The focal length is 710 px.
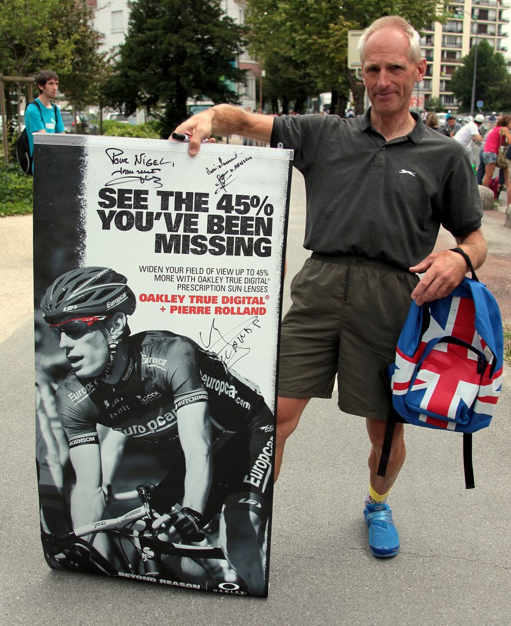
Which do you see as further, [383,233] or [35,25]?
[35,25]

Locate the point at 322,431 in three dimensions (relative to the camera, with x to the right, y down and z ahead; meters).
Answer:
(0.39, 0.70, 4.18)

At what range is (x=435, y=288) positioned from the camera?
7.90 ft

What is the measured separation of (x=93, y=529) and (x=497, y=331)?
1594 millimetres

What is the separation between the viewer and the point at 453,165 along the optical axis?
2578 millimetres

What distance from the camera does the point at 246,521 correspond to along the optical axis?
252 centimetres

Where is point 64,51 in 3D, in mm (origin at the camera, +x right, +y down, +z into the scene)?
(-4714, -6448, 17516)

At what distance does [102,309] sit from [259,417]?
646 mm

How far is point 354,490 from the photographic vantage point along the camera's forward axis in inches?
136

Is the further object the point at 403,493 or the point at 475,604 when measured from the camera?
the point at 403,493

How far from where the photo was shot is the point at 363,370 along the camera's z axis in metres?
2.71

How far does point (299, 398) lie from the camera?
8.78ft

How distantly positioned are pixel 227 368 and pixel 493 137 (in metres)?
13.3

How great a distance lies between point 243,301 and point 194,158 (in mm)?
482

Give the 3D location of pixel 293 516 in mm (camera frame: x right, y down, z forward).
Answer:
(169, 915, 3197)

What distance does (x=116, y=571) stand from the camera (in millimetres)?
2596

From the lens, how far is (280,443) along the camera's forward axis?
8.87 feet

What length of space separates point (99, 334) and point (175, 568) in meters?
0.90

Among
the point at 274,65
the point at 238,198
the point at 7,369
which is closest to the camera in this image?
the point at 238,198

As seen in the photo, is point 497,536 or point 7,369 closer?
point 497,536

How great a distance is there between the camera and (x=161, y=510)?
250cm

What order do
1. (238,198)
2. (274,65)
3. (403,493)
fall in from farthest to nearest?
(274,65), (403,493), (238,198)

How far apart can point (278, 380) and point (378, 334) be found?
466mm
